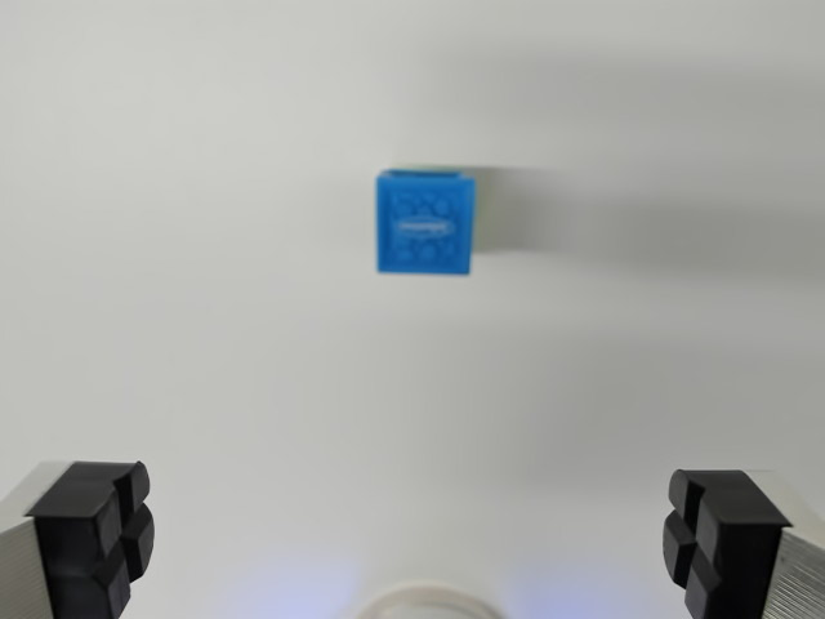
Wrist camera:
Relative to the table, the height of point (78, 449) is 0 cm.
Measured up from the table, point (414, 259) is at 10 cm.
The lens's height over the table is 46 cm.
